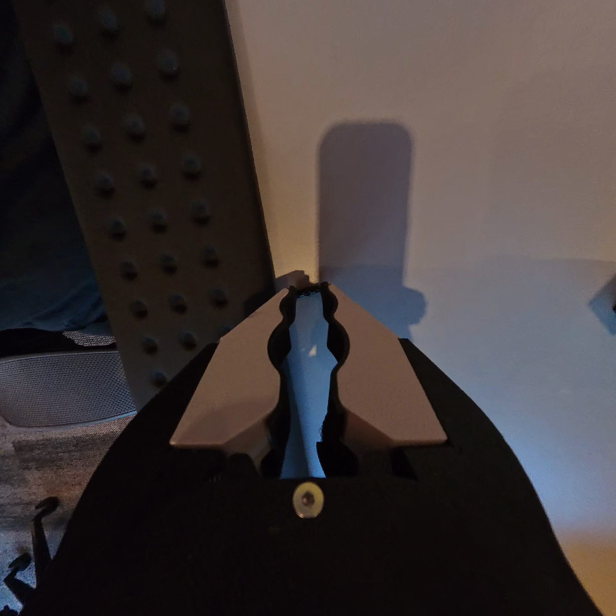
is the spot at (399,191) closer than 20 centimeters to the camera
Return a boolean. true
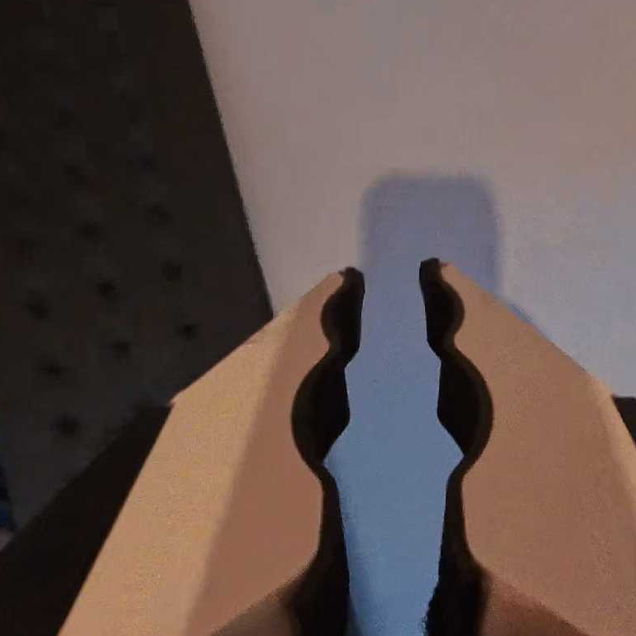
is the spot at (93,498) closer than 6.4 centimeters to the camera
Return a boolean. false
